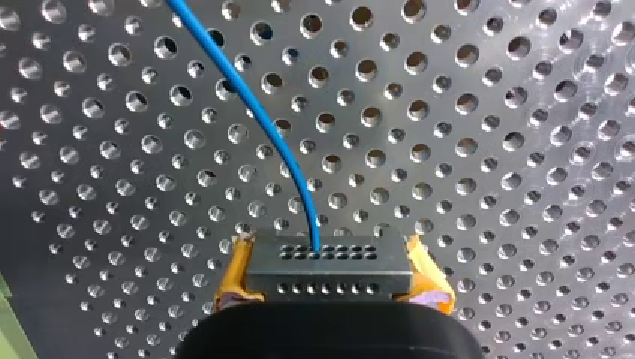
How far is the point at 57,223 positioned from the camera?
229mm

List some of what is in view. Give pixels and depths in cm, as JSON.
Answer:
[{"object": "grey connector", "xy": [330, 259], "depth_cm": 11.3}, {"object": "perforated table", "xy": [485, 150], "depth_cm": 20.2}]

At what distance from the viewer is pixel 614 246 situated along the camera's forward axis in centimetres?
22.4

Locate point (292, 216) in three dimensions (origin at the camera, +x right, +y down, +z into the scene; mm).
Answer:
(-13, 12, 222)

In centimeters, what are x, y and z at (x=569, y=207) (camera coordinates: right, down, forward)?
(11.9, 0.7, 21.5)

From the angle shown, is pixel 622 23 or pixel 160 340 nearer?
pixel 622 23

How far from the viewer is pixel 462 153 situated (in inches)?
8.07

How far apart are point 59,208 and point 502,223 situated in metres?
0.218

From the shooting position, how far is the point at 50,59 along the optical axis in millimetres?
189

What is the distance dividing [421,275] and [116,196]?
0.539ft

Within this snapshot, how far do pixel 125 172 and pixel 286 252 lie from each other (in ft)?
0.427

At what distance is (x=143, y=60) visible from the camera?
0.615 ft

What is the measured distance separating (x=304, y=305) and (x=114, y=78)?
0.154m

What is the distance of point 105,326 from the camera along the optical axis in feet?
0.867

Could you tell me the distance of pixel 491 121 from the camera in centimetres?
19.8

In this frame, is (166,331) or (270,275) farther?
(166,331)

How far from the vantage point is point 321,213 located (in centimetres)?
22.1
